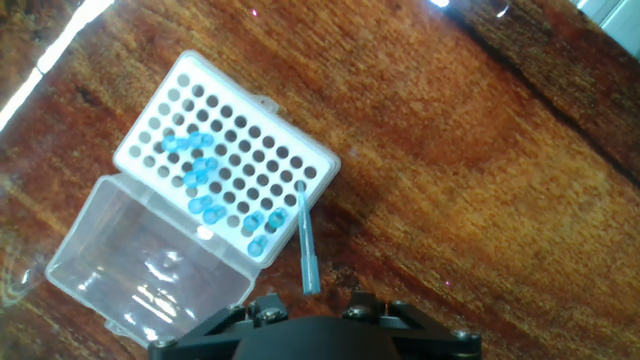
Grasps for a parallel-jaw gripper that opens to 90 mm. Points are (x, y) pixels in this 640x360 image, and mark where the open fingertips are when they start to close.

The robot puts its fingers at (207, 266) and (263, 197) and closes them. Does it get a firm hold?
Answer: No

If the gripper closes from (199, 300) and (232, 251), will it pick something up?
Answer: No

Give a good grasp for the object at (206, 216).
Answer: [[170, 193], [241, 228]]

